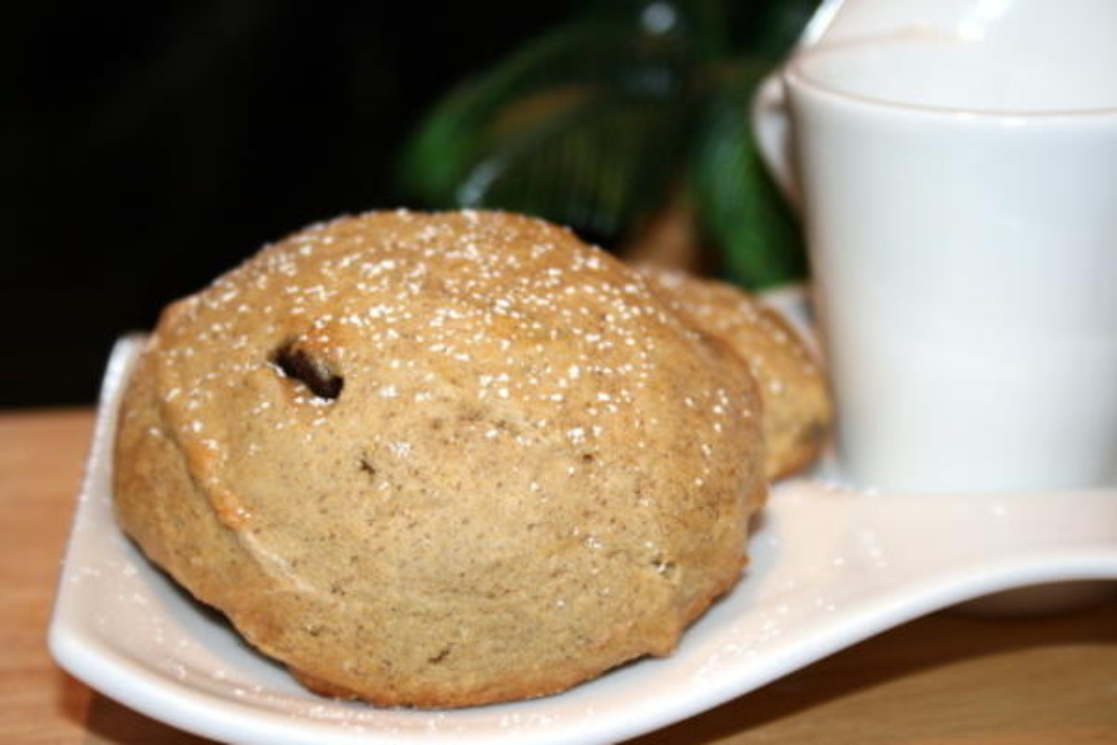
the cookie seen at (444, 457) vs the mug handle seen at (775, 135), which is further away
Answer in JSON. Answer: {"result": "mug handle"}
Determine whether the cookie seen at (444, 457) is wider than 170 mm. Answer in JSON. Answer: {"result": false}
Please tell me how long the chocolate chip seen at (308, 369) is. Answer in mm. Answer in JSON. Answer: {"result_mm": 10}
